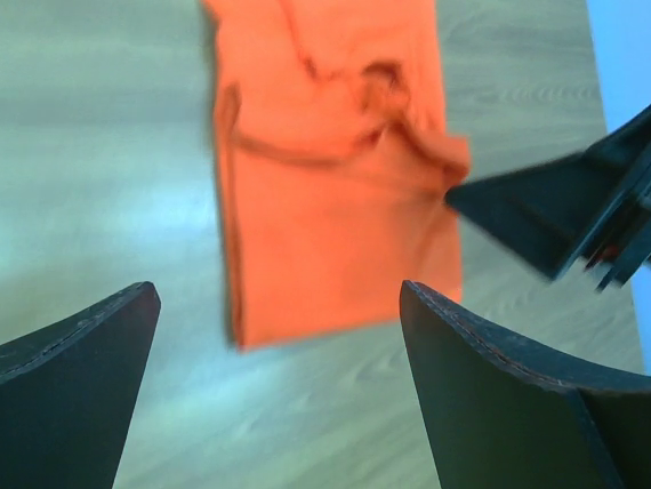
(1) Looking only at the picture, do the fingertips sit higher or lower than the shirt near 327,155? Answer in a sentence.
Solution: In the picture, the fingertips appear lower than the shirt near 327,155.
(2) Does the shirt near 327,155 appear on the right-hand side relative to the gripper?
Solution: yep
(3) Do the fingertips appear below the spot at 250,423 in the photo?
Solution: Nope.
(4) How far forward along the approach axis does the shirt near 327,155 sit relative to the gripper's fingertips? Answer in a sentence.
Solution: The remaining forward travel before the fingers are even with the shirt near 327,155 is 6.4 in.
